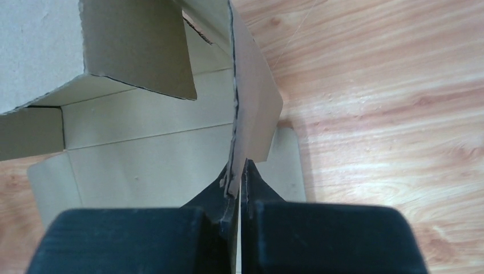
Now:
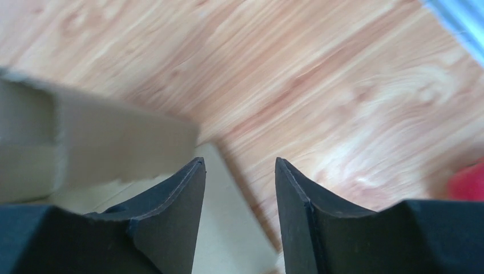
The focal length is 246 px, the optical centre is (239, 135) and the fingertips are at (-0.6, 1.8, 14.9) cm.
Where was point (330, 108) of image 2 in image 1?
[446, 146]
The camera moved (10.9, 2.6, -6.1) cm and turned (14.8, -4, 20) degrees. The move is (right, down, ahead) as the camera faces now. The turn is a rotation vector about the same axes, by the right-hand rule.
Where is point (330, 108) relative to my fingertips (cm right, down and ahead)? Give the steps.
Same point in image 1: (446, 146)
Lens distortion: small
Without the rotation = (446, 146) rotated by (-14.8, 4, -20) degrees = (480, 132)
Parallax in x = 480 - 330 = 150 px
Pixels from centre = 480 - 239 = 241 px
Depth = (focal length · move right - pixels from centre · move ahead) / parallax = (246 · 10.9 - 241 · (-6.1)) / 150 = (2681.4 - (-1470.1)) / 150 = 4151.5 / 150 = 27.7 cm
Right of the camera = (x - centre x) · depth / focal length = (330 - 239) · 27.7 / 246 = 10.2 cm
Down from the camera = (y - centre y) · depth / focal length = (108 - 135) · 27.7 / 246 = -3.0 cm
Offset = (right, down, depth) - fingertips = (10.2, -3.0, 27.7) - (-0.6, 1.8, 14.9) = (10.8, -4.8, 12.8) cm
Between the fingers? no
